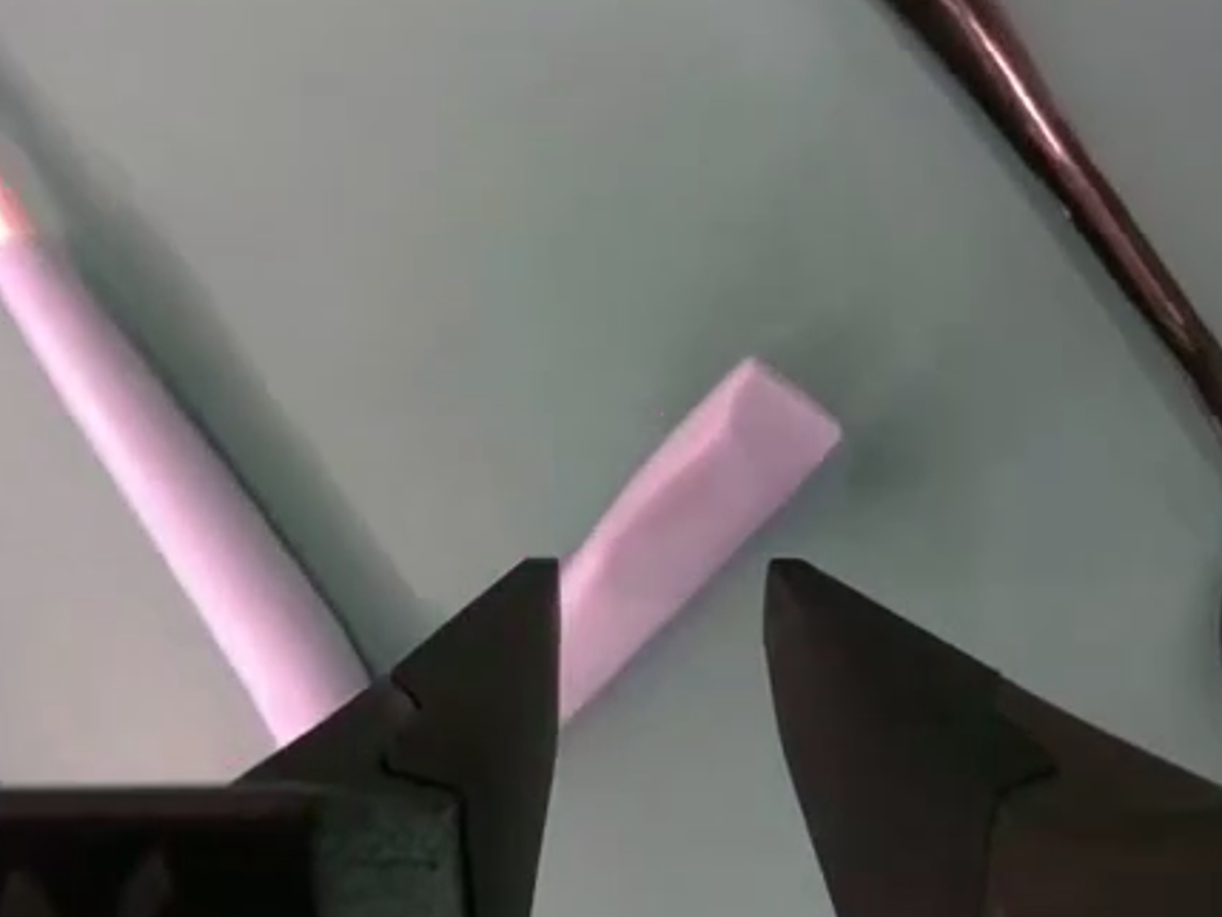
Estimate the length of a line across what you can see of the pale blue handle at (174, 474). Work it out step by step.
Actual span ≈ 1.3 cm
Endpoints: (129, 503), (211, 452)
Span in the image = √((211 − 129)² + (503 − 452)²) = 97 px
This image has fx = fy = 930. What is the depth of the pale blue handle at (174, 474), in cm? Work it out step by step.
Distance = focal length × actual span ÷ span in the image = 930 × 1.3 ÷ 97 = 12.5 cm
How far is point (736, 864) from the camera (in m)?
0.14
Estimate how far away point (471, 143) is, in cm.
11.0
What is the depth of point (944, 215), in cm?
10.3
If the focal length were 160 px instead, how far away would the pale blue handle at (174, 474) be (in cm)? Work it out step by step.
Distance = focal length × actual span ÷ span in the image = 160 × 1.3 ÷ 97 = 2.1 cm
